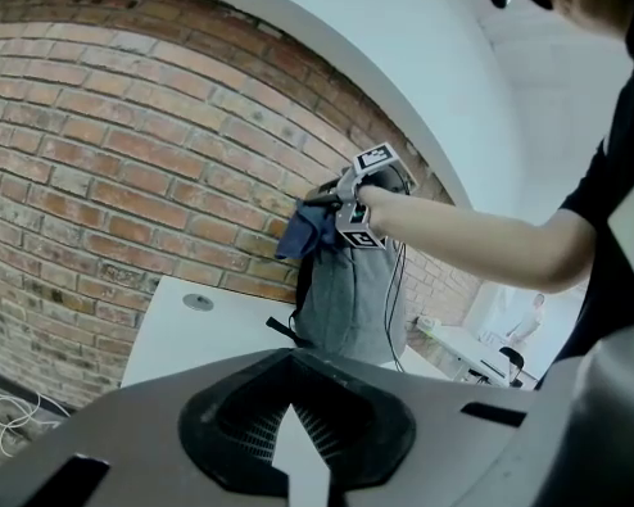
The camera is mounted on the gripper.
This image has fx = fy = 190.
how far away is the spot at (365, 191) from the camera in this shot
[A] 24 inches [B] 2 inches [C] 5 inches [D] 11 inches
[D] 11 inches
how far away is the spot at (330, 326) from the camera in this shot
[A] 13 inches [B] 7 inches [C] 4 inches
[A] 13 inches
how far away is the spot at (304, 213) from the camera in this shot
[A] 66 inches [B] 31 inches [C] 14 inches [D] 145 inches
[C] 14 inches
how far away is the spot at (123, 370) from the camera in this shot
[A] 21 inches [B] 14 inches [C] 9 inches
[B] 14 inches
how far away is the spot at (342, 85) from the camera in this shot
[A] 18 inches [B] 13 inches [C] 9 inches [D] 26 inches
[A] 18 inches
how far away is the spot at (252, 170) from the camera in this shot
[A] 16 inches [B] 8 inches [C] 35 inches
[A] 16 inches
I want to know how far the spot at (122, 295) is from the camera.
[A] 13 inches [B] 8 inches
[A] 13 inches
